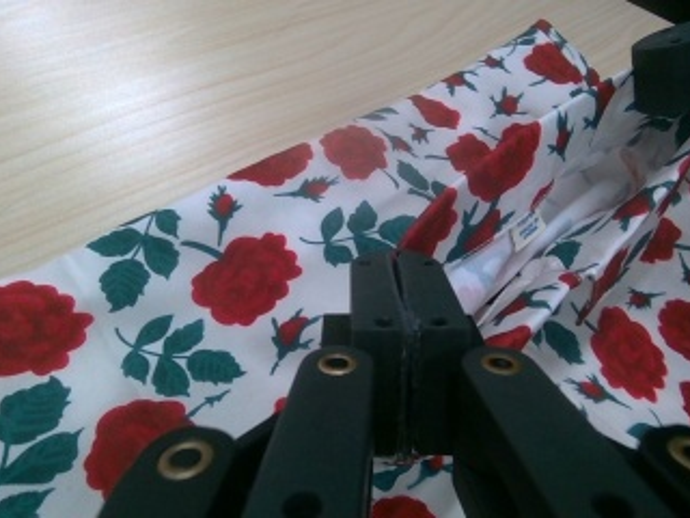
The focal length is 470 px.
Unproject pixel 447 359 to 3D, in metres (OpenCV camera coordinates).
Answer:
(0.017, 0.017, 0.077)

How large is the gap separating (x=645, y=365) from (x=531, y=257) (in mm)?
64

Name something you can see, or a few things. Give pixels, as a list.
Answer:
- small label (529, 229)

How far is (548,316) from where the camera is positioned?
6.79 inches

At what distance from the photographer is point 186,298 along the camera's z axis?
17.5 cm

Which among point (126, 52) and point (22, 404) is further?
point (126, 52)

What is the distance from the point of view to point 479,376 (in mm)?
68

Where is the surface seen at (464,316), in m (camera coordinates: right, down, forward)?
(0.021, 0.010, 0.081)

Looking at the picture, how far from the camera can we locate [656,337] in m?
0.20

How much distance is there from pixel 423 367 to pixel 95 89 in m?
0.25

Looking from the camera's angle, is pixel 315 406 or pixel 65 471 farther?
pixel 65 471

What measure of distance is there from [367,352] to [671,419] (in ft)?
0.53

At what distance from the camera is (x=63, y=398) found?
150 mm

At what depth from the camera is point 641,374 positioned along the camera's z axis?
18.6 cm

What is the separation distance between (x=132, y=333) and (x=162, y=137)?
4.43 inches

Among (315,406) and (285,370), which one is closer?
(315,406)

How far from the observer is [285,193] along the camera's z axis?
0.679ft

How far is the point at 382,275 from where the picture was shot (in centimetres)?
9.9
